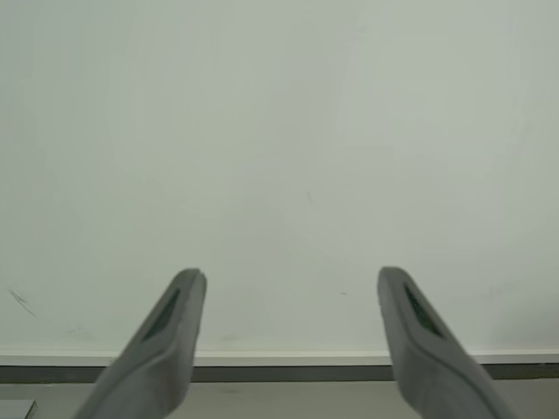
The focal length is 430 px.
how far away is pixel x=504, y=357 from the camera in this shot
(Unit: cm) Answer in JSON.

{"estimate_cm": 80.3}

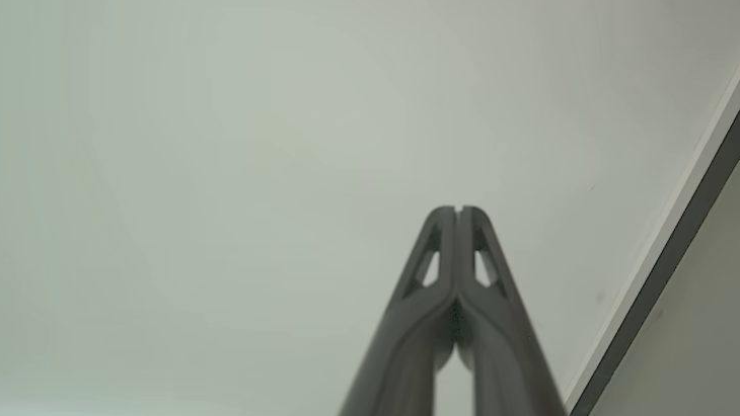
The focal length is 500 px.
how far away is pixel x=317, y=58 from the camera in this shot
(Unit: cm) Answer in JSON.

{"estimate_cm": 62.5}

